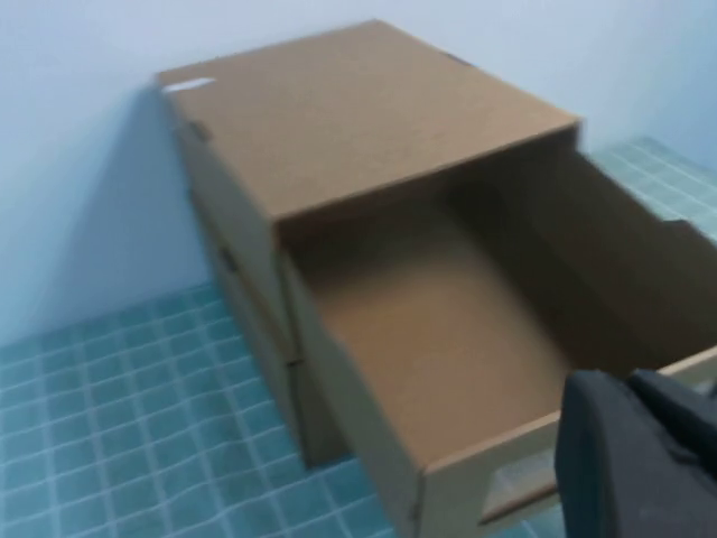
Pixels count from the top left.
From the lens, the pale wall at (67, 168) is about 68 centimetres away.
From the look of it, the sleeve at (359, 107) is 58 centimetres from the camera.
The Euclidean distance from the pale wall at (67, 168) to the sleeve at (359, 107) measures 31 centimetres.
The range from the camera to the spot at (83, 482) is 63 centimetres.
